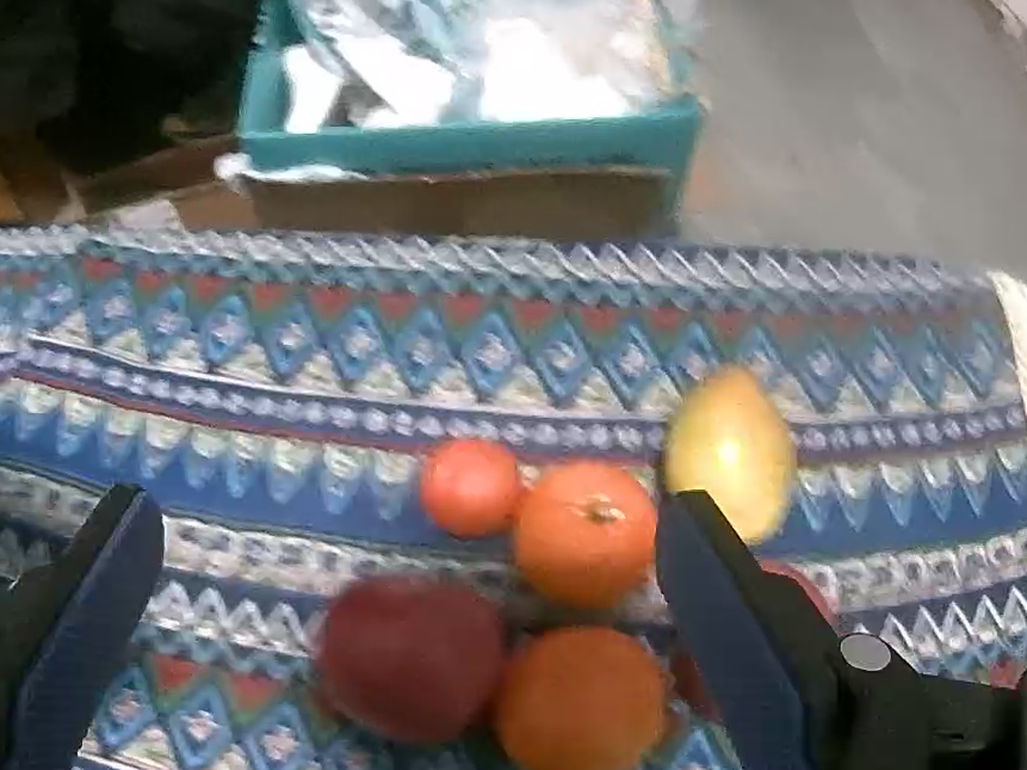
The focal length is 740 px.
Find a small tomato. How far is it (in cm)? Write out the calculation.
Pixel: (468, 487)
Endpoints: (418, 493), (524, 484)
Size in the image = sqrt((524 - 418)^2 + (493 - 484)^2) = 106 px
True size: about 4.6 cm
Depth = focal length * true size / size in the image = 740 * 4.6 / 106 = 32.1 cm
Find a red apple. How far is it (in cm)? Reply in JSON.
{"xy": [414, 658], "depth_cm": 24.4}
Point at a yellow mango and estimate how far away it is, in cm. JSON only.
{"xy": [730, 449], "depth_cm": 28.3}
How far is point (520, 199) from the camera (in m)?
0.565
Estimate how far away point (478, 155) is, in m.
0.530
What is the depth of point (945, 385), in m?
0.328
